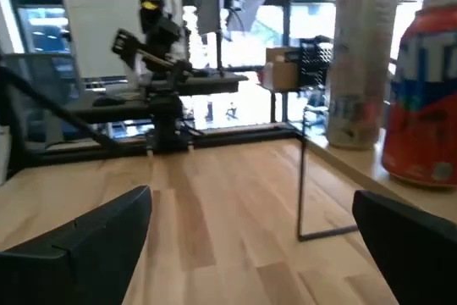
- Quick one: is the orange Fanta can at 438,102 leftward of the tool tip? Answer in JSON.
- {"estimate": false}
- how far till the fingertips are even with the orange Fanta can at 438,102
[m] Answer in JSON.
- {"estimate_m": 0.087}
